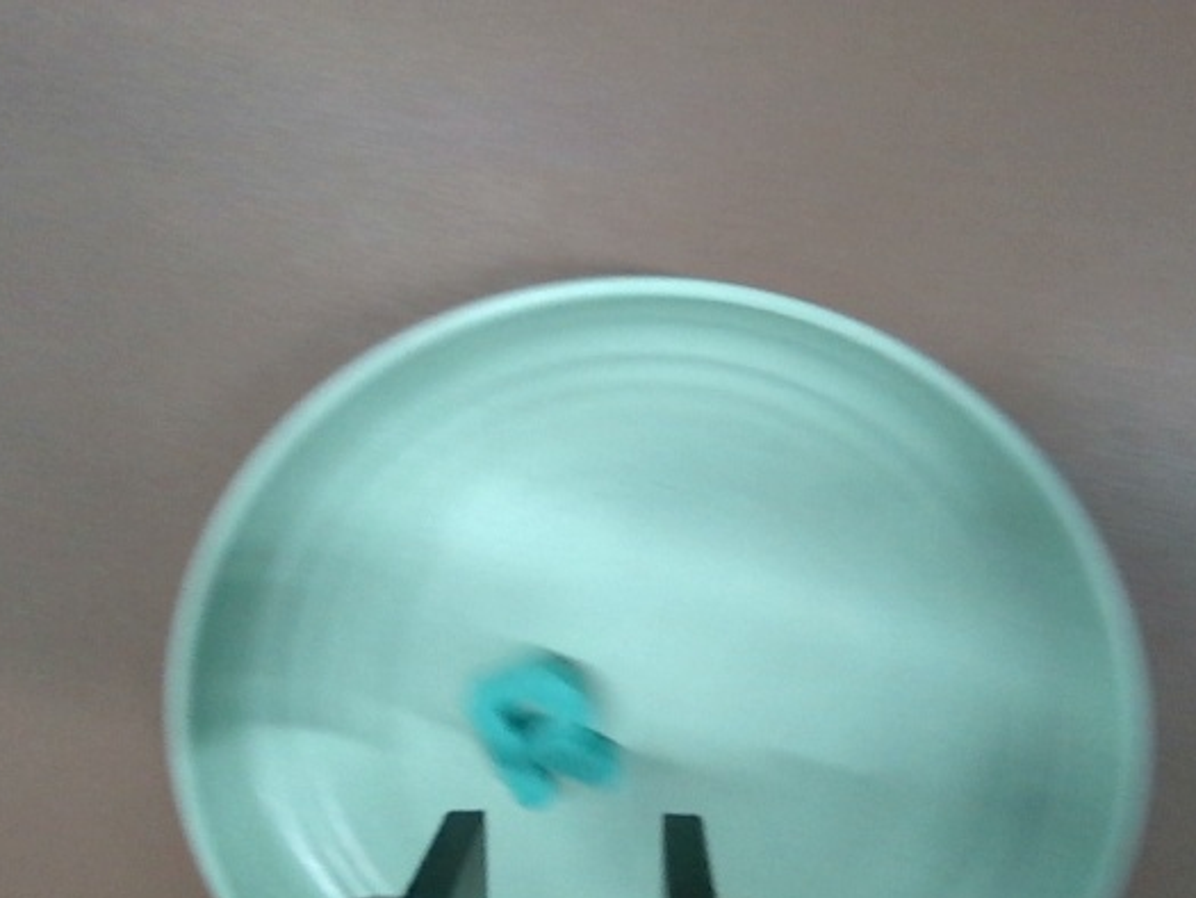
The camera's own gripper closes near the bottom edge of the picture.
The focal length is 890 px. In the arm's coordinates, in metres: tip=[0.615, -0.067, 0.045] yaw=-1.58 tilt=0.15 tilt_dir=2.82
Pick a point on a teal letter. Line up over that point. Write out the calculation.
Teal letter: pixel (541, 730)
Spot straight below the gripper: (589, 788)
Error right in the image ≈ -0.010 m
Error up in the image ≈ 0.015 m
Image right, in the arm's axes = (cos(yaw), sin(yaw)) = (cos(-1.58), sin(-1.58)) = (-0.009, -1.000)
Image up, in the arm's axes = (-sin(yaw), cos(yaw)) = (1.000, -0.009)
Move = error right × image right + error up × image up = -0.010 × (-0.009, -1.000) + 0.015 × (1.000, -0.009) = (0.015, 0.010) m
Goal = tip + move = (0.615, -0.067) + (0.015, 0.010) = (0.630, -0.057) m
Length of the move = √(0.015² + 0.010²) = 0.018 m
Lined up to begin with (within 0.02 m)? 0.018 < 0.02, so yes
